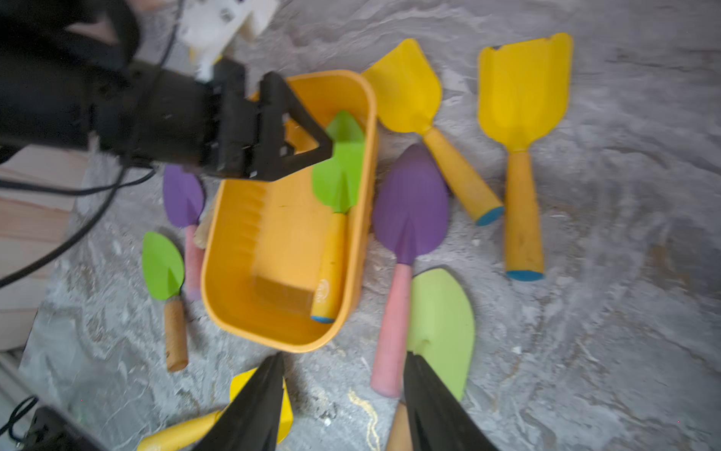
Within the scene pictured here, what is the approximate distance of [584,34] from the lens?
25.2cm

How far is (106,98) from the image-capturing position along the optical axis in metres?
0.124

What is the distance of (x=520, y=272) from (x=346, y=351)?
173mm

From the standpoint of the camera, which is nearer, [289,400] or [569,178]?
[569,178]

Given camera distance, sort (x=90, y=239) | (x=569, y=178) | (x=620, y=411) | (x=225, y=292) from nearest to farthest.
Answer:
(x=620, y=411), (x=569, y=178), (x=225, y=292), (x=90, y=239)

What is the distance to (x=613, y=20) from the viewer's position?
24.6 cm

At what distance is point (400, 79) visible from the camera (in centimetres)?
28.4

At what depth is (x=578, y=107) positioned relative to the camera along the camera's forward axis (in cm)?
24.2

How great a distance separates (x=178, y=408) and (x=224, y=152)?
1.116 ft

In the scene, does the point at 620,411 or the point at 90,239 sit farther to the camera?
the point at 90,239

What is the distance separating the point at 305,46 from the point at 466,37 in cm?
21.4

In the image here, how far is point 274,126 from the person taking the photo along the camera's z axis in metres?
0.166

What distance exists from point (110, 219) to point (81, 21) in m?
0.455

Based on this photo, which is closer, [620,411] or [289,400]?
[620,411]

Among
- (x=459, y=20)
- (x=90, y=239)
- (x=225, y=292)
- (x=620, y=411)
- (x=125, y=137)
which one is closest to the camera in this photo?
(x=125, y=137)

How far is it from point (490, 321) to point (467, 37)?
0.279m

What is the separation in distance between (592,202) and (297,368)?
0.313 metres

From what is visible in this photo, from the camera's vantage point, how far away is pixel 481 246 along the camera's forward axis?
0.802 ft

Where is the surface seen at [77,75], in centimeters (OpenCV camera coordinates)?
(-13.8, -6.8, 11.5)

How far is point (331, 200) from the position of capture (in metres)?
0.288

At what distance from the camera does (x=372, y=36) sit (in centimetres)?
32.7

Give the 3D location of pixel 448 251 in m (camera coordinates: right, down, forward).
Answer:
(0.084, 0.023, 0.253)

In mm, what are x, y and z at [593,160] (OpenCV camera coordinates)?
(199, -52, 230)
